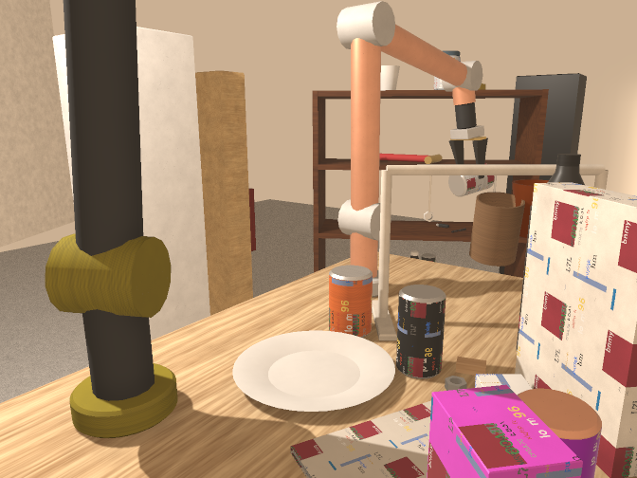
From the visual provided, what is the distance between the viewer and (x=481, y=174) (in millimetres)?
816

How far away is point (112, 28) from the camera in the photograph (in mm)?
523

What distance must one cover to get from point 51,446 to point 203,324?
0.35 metres

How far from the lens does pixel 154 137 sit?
178.0 cm

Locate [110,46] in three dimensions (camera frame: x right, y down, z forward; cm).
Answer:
(-22.1, -20.4, 52.4)

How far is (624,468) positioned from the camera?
496 millimetres

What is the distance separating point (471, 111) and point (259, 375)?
94.6cm

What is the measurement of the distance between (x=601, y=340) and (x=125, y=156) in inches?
21.59

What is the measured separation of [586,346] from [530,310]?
0.371 ft

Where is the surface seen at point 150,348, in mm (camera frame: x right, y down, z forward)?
(-209, 136, 611)

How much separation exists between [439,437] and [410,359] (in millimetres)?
316

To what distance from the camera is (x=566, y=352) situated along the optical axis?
56.5cm

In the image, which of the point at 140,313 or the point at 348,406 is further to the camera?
the point at 348,406

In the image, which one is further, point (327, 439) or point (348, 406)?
point (348, 406)

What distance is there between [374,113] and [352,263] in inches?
12.11

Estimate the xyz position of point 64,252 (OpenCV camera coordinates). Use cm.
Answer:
(-28.4, 1.6, 55.3)

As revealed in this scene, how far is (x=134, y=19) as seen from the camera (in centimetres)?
54.8

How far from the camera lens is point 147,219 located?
1802 mm

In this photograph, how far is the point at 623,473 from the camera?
498 mm

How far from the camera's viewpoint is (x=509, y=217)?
0.77m
